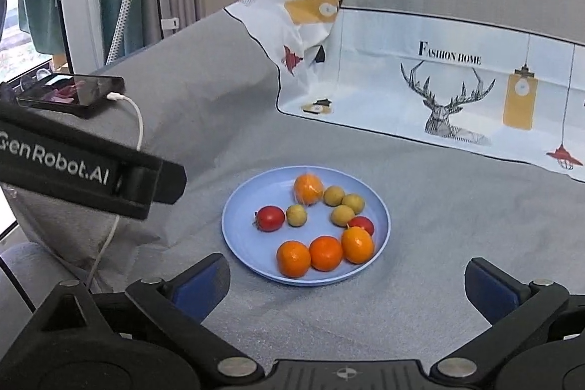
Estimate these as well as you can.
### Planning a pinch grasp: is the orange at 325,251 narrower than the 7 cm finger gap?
yes

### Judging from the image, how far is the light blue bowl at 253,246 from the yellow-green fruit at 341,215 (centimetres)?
11.0 cm

